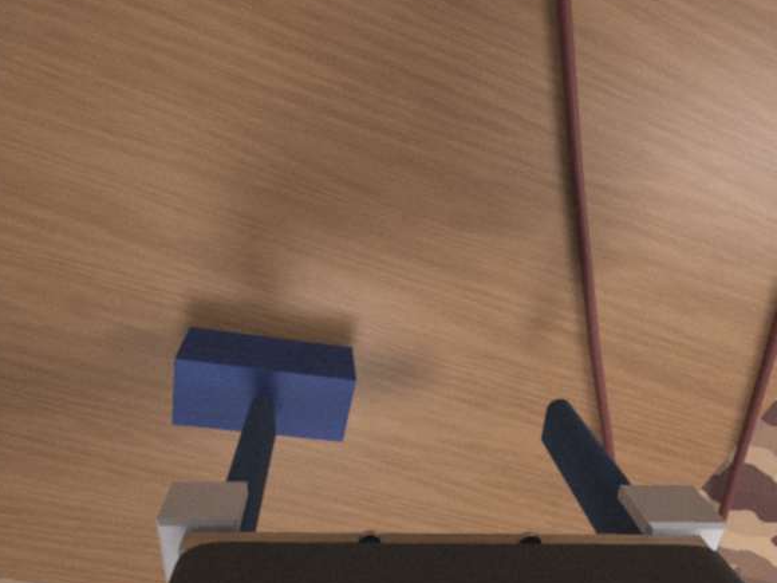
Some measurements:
What is the distance that the fingertips are from the block? [m] Roughly is fine. Tell me briefly. About 0.05 metres straight-line.
What is the distance that the fingertips are from the spot at pixel <295, 464>? [m] Roughly is fine. Tell me briefly. About 0.07 metres straight-line.
What is the distance that the fingertips are from the spot at pixel <737, 528>? [m] Roughly is fine. Tell me briefly. About 0.21 metres straight-line.
What is the distance that the fingertips are from the spot at pixel <575, 526>? [m] Roughly is fine. Tell me briefly. About 0.14 metres straight-line.
